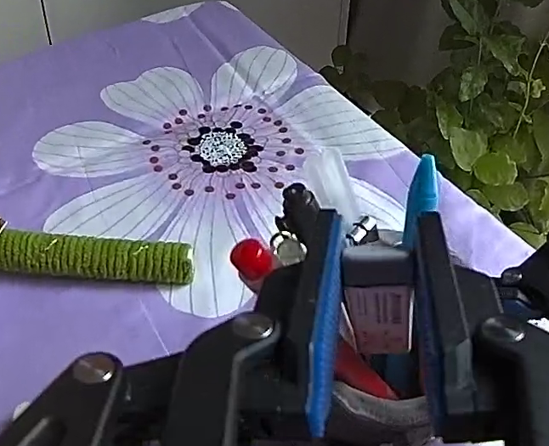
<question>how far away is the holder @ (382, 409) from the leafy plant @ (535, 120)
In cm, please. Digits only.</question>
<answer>53.6</answer>
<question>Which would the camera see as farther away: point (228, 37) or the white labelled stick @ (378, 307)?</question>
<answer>point (228, 37)</answer>
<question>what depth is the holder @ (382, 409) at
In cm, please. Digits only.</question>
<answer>14.0</answer>
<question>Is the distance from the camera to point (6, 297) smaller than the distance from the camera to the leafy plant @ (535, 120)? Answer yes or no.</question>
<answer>yes</answer>
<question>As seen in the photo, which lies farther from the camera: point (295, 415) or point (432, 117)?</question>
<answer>point (432, 117)</answer>
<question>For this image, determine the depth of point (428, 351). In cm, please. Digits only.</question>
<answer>8.1</answer>
